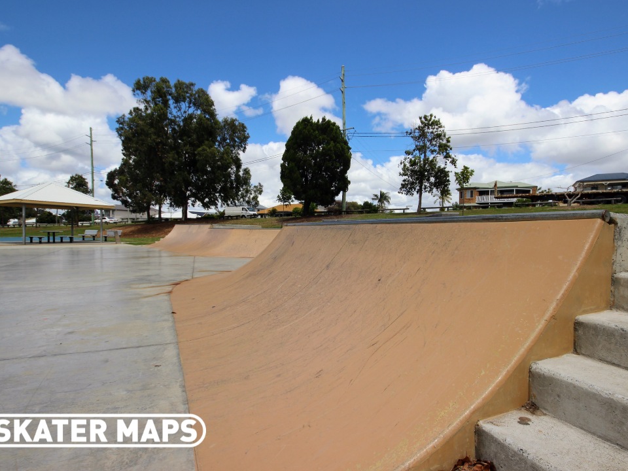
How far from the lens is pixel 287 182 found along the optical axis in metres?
29.5

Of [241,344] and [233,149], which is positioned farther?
[233,149]

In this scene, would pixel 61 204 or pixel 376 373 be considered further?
pixel 61 204

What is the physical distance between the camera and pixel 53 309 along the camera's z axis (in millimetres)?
4703

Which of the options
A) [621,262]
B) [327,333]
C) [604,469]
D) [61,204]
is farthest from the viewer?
[61,204]

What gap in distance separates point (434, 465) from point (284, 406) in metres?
0.92

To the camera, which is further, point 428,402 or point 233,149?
point 233,149

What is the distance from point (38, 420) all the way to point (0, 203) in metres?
21.3

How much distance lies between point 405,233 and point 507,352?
1.52m

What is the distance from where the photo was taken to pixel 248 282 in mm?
5217

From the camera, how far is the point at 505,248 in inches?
82.9

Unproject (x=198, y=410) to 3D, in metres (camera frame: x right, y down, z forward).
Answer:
(-0.70, 1.06, 2.22)

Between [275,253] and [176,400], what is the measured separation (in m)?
3.70

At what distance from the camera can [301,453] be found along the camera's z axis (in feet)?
5.55

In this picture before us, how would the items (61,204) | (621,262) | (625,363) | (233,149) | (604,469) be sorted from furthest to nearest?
1. (233,149)
2. (61,204)
3. (621,262)
4. (625,363)
5. (604,469)

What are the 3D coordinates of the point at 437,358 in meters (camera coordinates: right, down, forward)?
(0.62, 0.62, 1.83)

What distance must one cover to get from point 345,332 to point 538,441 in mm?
1414

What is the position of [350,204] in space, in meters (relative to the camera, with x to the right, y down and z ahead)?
(7.70, -6.47, 76.70)

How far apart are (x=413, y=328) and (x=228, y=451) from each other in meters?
1.19

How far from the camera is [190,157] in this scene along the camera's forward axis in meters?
30.2

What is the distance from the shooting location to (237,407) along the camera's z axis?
2204 millimetres

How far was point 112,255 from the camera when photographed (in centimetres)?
1301

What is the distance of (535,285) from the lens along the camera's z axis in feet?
5.93
